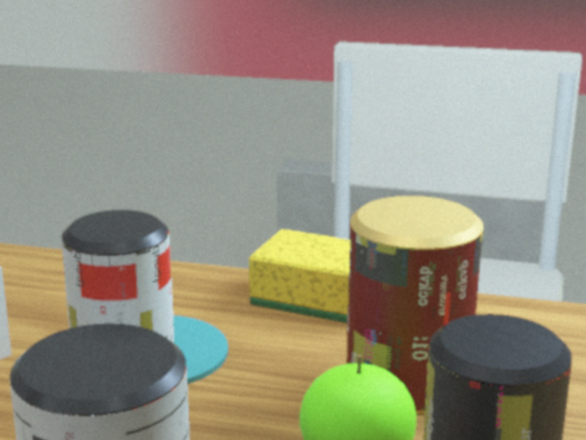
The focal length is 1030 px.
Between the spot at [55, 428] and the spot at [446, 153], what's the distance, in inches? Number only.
60.0
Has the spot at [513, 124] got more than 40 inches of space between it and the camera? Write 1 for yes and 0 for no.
1
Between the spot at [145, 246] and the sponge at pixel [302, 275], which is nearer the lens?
spot at [145, 246]
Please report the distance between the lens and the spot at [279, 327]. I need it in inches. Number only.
27.4
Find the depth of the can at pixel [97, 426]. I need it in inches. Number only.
15.6
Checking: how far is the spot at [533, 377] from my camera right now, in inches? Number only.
14.7
